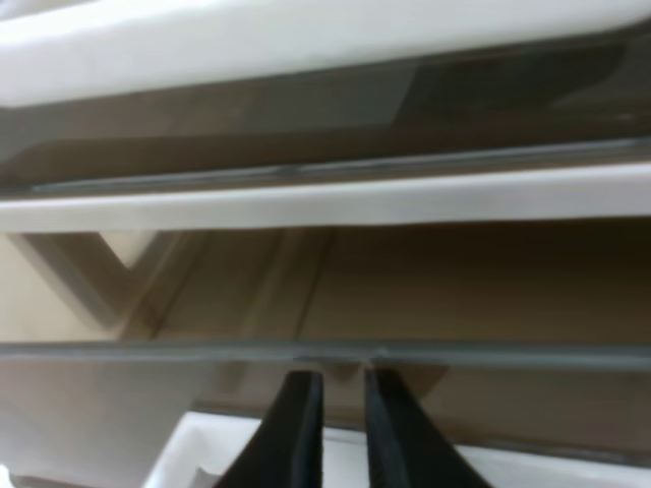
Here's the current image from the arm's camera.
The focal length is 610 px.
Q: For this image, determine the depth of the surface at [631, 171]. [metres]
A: Roughly 0.103 metres.
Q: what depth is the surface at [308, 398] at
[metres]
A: Estimated at 0.102 metres.
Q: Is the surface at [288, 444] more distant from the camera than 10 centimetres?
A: No
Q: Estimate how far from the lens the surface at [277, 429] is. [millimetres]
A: 91 millimetres or so.
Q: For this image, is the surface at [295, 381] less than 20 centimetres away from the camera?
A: Yes
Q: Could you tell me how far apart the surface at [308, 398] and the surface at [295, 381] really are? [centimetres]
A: 0.8 centimetres
